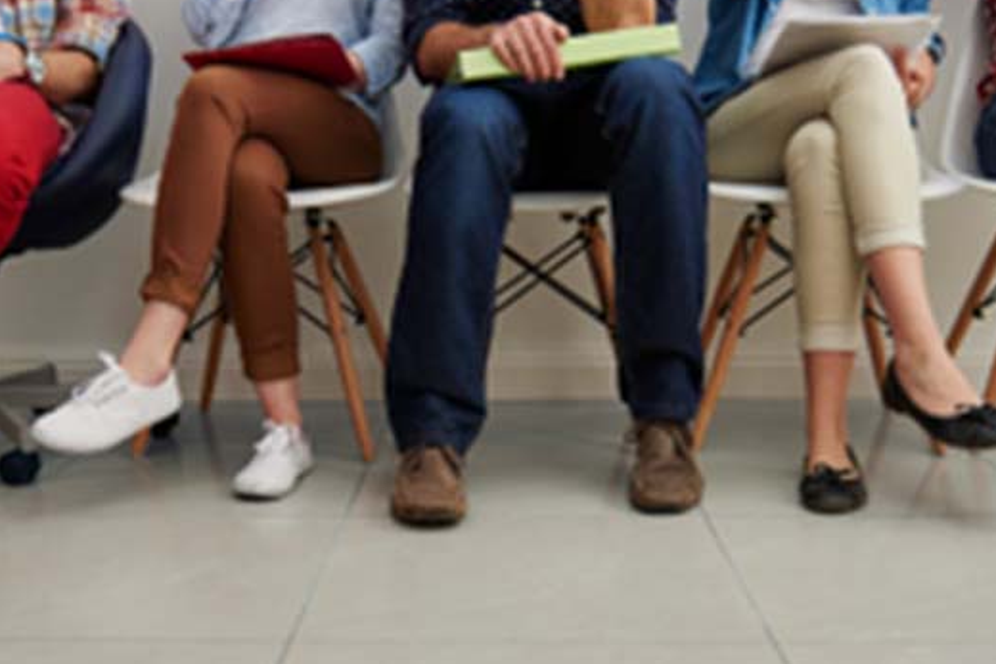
true width of the brown leather shoe at (665, 469) (feet)	0.3
the white sneaker at (106, 412) estimated length (feet)	0.7
length (the green notebook at (577, 52)) (feet)	1.1
